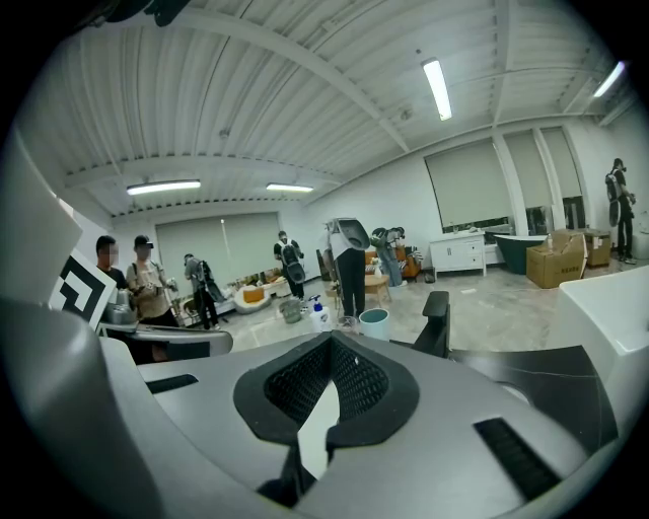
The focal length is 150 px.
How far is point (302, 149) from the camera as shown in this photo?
7.825 ft

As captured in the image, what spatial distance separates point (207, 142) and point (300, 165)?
1.84m

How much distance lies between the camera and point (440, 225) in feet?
9.31

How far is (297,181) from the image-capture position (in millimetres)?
3689

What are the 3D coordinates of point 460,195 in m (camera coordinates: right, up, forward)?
(2.631, 1.308, 2.456)

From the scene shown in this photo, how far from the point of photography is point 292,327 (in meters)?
2.21

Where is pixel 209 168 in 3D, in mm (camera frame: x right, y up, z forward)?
(-1994, 1465, 1876)

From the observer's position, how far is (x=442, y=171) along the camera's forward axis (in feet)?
8.43

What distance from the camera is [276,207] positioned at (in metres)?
4.62

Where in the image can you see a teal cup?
(375, 322)

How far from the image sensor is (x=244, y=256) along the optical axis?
13.172ft

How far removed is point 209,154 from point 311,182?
2.65m

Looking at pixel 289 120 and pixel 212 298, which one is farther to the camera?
pixel 212 298

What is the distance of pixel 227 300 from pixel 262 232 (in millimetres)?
2187

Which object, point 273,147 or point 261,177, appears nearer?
point 273,147

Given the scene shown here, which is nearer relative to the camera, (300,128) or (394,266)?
(300,128)

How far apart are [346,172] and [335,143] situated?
140.2 cm

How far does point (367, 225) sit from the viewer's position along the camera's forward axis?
155.65 inches
